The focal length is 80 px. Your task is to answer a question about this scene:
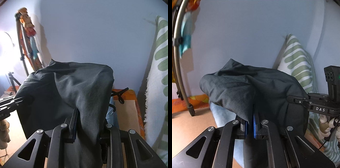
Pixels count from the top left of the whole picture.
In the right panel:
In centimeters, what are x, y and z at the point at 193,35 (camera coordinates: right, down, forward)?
(-19.3, -15.5, 15.4)

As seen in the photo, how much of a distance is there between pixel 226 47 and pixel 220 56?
0.04m

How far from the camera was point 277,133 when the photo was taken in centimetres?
6.0

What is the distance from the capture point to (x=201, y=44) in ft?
0.63

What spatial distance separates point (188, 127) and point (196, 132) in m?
0.03

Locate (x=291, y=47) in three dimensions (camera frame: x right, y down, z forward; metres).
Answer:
(0.217, -0.219, 0.412)

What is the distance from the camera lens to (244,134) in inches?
2.60

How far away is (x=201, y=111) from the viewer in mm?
228

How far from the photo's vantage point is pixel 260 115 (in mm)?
92

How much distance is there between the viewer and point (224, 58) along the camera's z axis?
0.925ft

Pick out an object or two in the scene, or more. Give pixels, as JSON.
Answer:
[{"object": "dark pants", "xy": [251, 82]}]

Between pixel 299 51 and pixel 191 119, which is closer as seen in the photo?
pixel 191 119

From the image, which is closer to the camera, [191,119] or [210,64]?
[191,119]

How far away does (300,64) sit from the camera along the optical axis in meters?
0.39

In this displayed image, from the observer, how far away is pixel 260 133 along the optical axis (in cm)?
6.5

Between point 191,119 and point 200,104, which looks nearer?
point 191,119

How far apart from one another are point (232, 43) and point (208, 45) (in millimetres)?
89

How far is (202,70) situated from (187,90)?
0.11 metres
